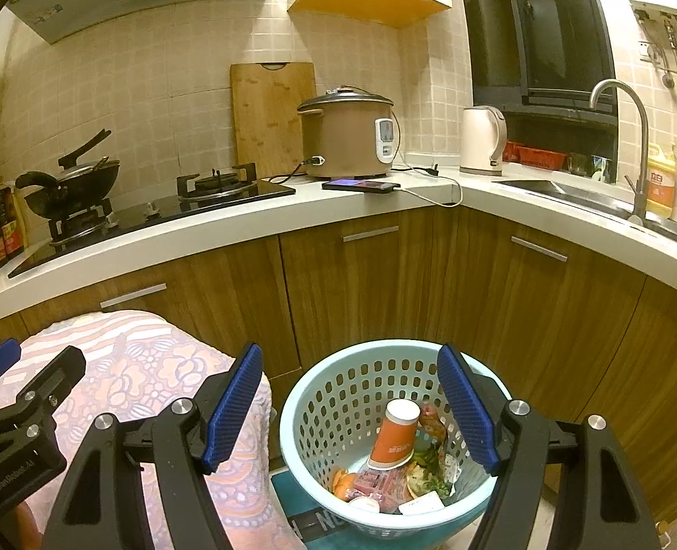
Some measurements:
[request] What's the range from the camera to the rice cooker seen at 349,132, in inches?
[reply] ~26.7 inches
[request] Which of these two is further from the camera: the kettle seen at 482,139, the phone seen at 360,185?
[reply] the kettle
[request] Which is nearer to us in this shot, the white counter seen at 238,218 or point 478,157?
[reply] the white counter seen at 238,218
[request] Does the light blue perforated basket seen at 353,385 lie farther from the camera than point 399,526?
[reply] yes
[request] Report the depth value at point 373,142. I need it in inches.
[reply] ~27.5 inches
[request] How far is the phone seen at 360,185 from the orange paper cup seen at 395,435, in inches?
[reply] ~18.3 inches
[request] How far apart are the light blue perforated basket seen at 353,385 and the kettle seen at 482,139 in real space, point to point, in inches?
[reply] ~33.4 inches
